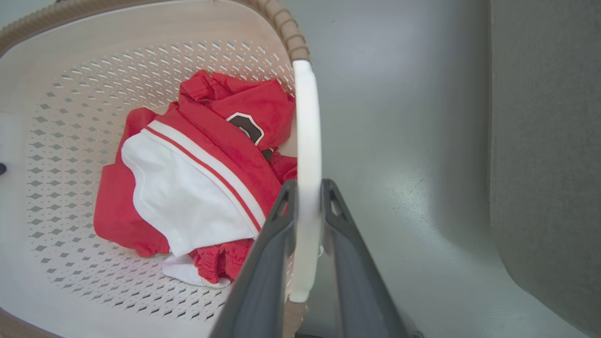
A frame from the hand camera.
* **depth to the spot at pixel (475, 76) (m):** 0.360
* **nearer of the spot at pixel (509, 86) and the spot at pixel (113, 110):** spot at pixel (509, 86)
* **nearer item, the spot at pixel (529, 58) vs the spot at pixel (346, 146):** spot at pixel (529, 58)
